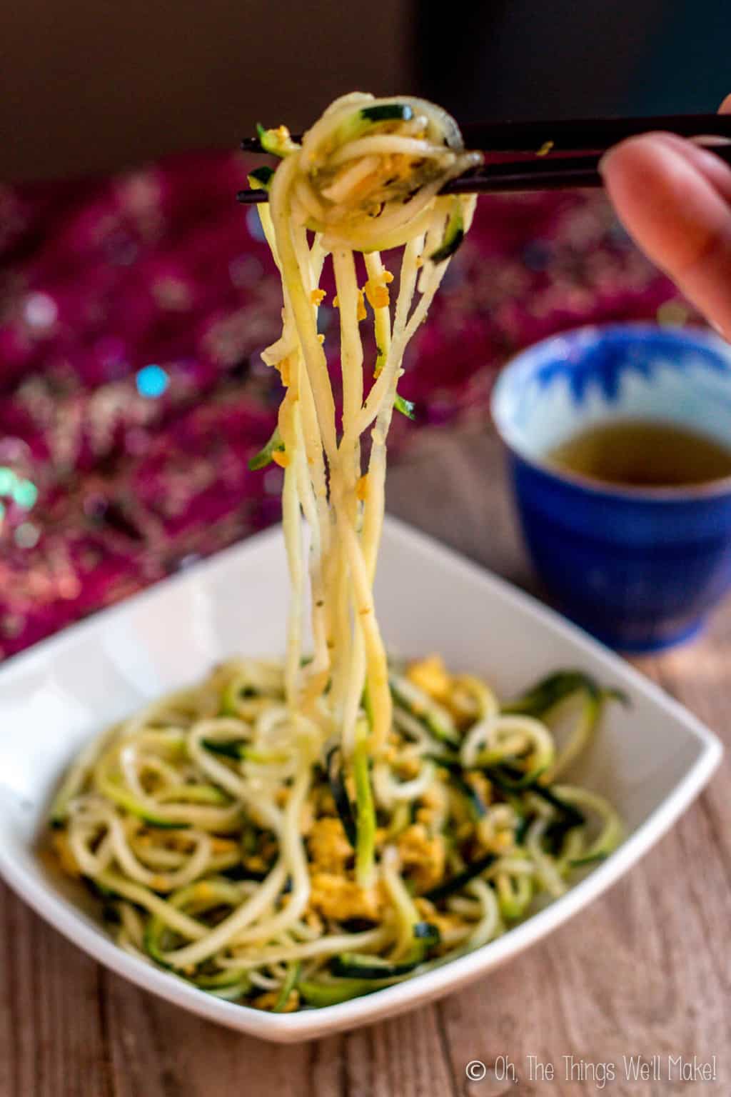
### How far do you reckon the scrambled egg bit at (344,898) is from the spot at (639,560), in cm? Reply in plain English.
My estimate is 15.1 centimetres.

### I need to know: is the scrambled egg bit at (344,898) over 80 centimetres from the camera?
No.

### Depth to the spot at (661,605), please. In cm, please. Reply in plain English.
Roughly 54.9 centimetres from the viewpoint.

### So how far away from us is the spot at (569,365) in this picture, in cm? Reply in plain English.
Approximately 58.2 centimetres.

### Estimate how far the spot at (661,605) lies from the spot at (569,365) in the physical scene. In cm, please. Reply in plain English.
That's roughly 9.2 centimetres.

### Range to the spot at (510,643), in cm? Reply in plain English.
The camera is 53.3 centimetres from the spot at (510,643).

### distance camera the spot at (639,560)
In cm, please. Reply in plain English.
53.5 centimetres.

